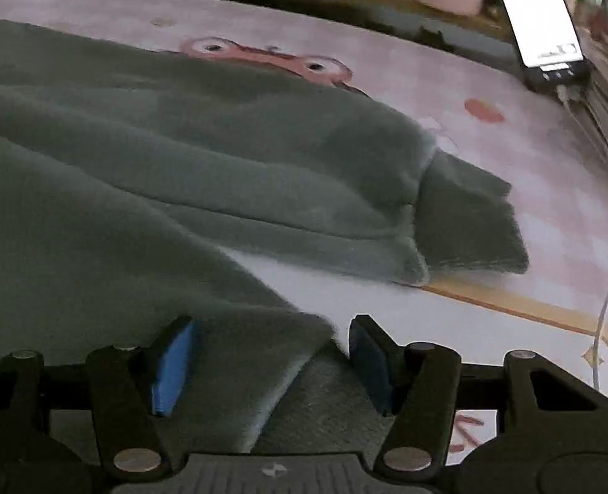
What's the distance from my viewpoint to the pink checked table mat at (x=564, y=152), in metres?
0.326 metres
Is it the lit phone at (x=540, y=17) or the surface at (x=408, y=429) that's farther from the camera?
The lit phone at (x=540, y=17)
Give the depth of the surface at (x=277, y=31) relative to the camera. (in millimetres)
395 millimetres
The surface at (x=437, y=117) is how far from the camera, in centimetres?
32.4 centimetres
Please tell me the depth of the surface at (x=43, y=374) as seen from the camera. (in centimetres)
7.6 centimetres
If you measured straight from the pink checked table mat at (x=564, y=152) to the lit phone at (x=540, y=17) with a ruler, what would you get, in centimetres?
18.1 centimetres
